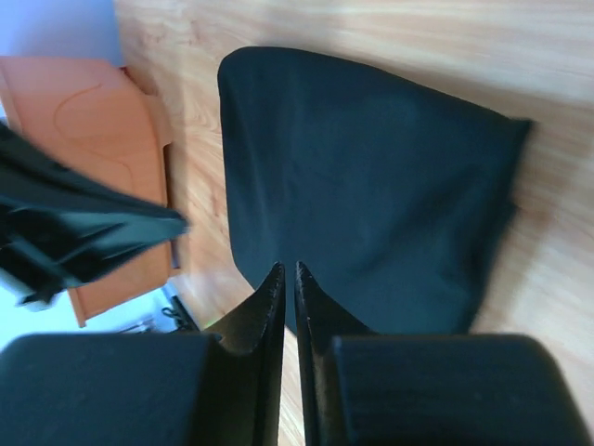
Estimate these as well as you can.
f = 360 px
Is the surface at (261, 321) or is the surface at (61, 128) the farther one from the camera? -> the surface at (61, 128)
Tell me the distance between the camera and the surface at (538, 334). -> 160 millimetres
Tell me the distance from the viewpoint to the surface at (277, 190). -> 259 millimetres
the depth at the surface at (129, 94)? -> 457 millimetres
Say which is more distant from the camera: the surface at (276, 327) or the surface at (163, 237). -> the surface at (163, 237)
